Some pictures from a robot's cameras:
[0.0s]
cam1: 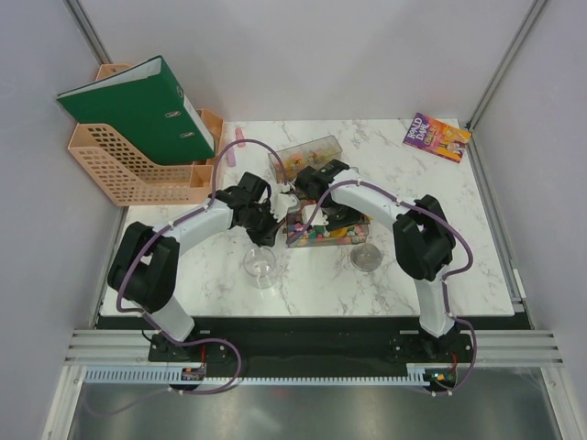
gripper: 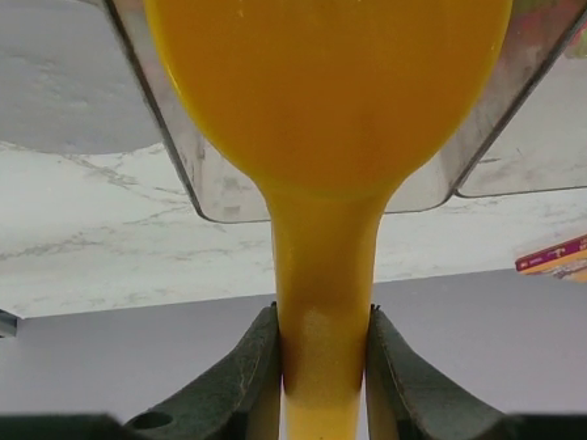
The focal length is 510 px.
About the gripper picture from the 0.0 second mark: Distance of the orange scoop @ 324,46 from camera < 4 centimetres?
no
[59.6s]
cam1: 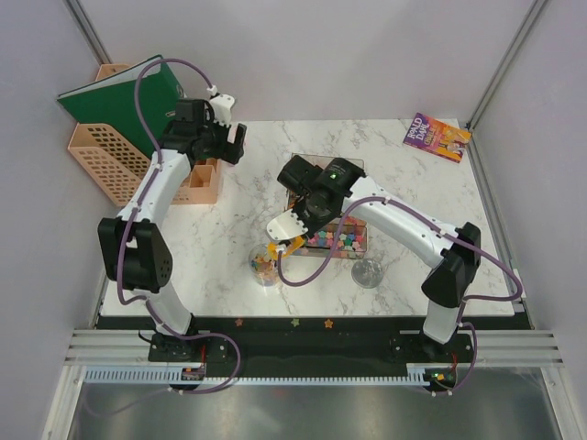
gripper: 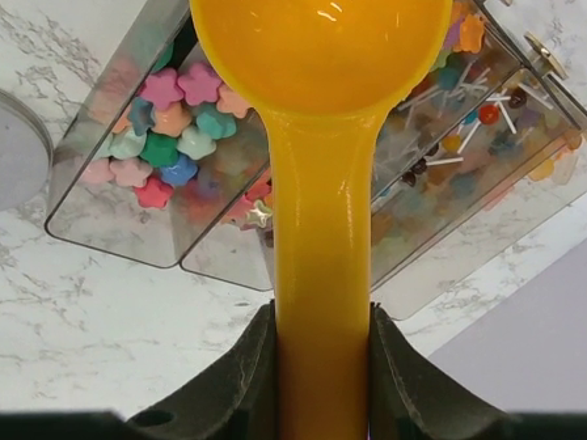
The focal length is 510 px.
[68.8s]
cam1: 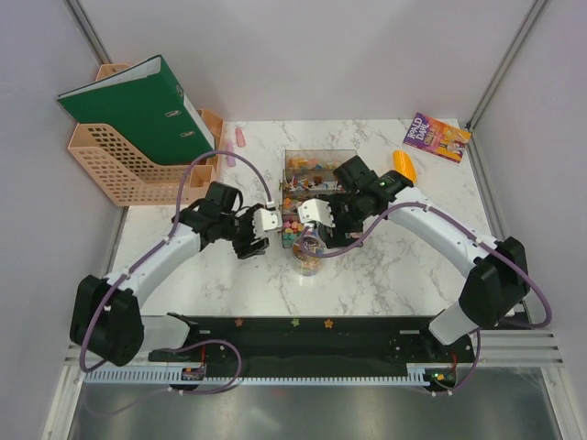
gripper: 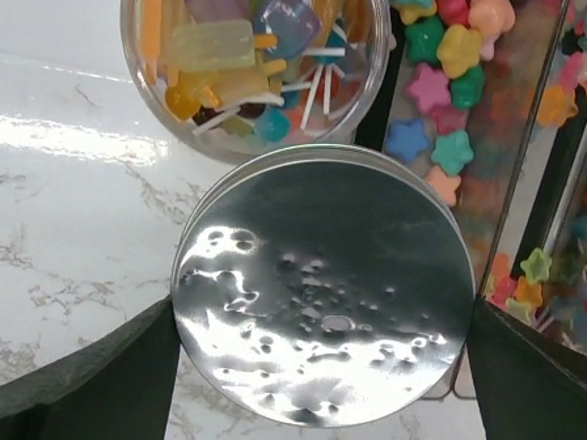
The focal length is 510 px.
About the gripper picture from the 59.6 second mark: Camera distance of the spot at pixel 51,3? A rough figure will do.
It's roughly 26 centimetres from the lens.
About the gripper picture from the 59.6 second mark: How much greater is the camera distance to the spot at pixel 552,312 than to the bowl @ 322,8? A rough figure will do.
It's 47 centimetres deeper.
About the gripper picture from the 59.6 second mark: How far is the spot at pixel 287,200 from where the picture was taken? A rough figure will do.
The spot at pixel 287,200 sits about 12 centimetres away.
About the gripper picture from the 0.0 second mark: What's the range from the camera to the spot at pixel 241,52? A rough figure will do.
I'd estimate 9 centimetres.
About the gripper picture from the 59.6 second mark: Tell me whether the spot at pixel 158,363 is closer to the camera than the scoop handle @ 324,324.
no
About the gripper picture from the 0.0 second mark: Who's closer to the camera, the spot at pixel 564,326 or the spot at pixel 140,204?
The spot at pixel 140,204 is closest.
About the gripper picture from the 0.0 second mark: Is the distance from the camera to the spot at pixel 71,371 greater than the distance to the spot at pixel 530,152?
yes
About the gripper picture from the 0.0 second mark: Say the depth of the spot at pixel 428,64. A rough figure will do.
I'd say 9 centimetres.
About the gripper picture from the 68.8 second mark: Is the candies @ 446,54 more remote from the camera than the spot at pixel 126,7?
yes
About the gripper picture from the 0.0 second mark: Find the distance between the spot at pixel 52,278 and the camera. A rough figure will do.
40 centimetres.
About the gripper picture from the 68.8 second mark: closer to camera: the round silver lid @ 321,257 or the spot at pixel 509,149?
The round silver lid @ 321,257.
